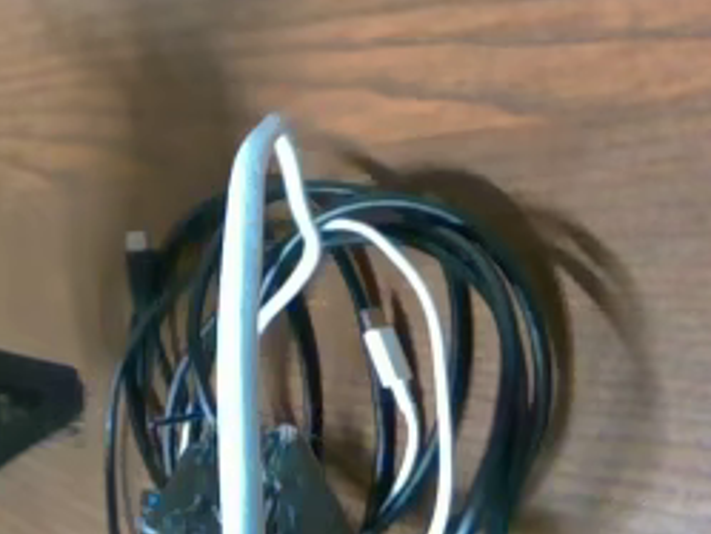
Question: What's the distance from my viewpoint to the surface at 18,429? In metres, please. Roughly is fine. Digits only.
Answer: 0.28

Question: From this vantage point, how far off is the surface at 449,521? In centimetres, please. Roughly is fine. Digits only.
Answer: 26

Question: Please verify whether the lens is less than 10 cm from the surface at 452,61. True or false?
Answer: False

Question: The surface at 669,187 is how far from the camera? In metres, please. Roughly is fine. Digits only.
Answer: 0.24

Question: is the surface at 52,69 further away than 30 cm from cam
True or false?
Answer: True

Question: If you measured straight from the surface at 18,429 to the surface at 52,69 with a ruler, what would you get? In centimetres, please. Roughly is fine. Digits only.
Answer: 25

